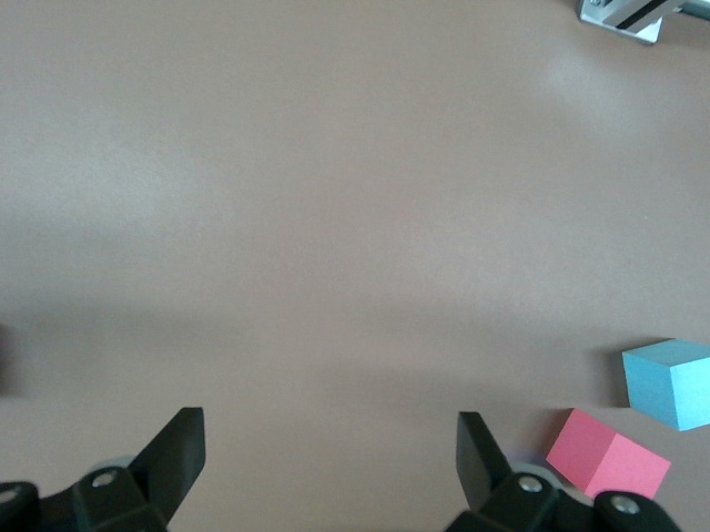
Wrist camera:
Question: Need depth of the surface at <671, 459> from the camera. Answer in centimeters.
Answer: 43.5 centimeters

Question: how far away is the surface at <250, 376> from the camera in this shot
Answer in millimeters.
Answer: 384 millimeters

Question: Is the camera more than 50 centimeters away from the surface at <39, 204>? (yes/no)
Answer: No

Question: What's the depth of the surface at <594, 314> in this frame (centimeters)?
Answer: 41.9 centimeters

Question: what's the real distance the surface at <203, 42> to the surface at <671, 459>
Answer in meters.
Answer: 0.601 meters

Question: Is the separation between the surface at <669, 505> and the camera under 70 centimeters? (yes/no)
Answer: Yes

